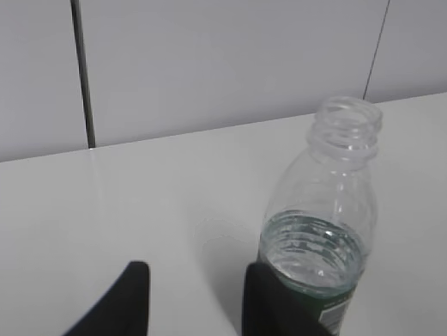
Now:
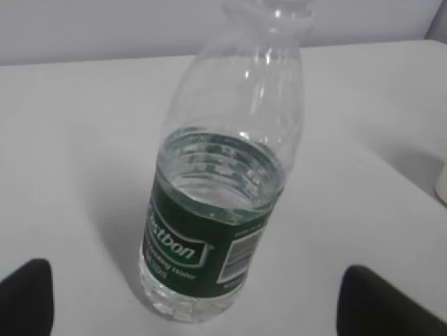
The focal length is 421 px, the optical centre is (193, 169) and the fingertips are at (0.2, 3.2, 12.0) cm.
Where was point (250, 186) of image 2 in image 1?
[337, 260]
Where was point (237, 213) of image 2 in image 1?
[325, 290]
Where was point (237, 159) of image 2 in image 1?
[326, 238]
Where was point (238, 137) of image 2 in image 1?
[325, 219]
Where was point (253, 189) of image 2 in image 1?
[340, 264]
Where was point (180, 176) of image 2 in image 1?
[277, 252]
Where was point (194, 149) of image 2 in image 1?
[289, 229]
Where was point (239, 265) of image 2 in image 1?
[330, 329]
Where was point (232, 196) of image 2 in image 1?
[322, 270]
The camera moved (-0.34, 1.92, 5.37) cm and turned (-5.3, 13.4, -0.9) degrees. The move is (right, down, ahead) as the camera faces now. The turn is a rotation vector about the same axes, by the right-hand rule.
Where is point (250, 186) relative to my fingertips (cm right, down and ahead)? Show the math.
In image 1: (337, 260)
Lens distortion: small
With the camera's turn undone = (337, 260) rotated by (5.3, -13.4, 0.9) degrees = (231, 218)
Disparity in y = 218 - 186 = 32 px
Pixels from centre = 218 - 169 = 49 px
Depth = (focal length * move down - pixels from centre * move ahead) / disparity = (421 * 1.92 - 49 * 5.37) / 32 = (808.32 - 263.13) / 32 = 545.19 / 32 = 17.0 cm
Right of the camera = (x - centre x) * depth / focal length = (250 - 193) * 17.0 / 421 = 2.3 cm
Down from the camera = (y - centre y) * depth / focal length = (186 - 169) * 17.0 / 421 = 0.7 cm
From the fingertips = (right, down, depth) - fingertips = (2.3, 0.7, 17.0) - (0.2, 3.2, 12.0) = (2.1, -2.5, 5.0) cm
Would the fingertips close on that exact spot? no
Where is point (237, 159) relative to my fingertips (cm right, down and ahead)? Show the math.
In image 1: (326, 238)
Lens distortion: small
With the camera's turn undone = (326, 238) rotated by (5.3, -13.4, 0.9) degrees = (222, 197)
Disparity in y = 197 - 159 = 38 px
Pixels from centre = 197 - 169 = 28 px
Depth = (focal length * move down - pixels from centre * move ahead) / disparity = (421 * 1.92 - 28 * 5.37) / 38 = (808.32 - 150.36) / 38 = 657.96 / 38 = 17.3 cm
Right of the camera = (x - centre x) * depth / focal length = (237 - 193) * 17.3 / 421 = 1.8 cm
Down from the camera = (y - centre y) * depth / focal length = (159 - 169) * 17.3 / 421 = -0.4 cm
From the fingertips = (right, down, depth) - fingertips = (1.8, -0.4, 17.3) - (0.2, 3.2, 12.0) = (1.6, -3.6, 5.3) cm
Would the fingertips close on that exact spot? no
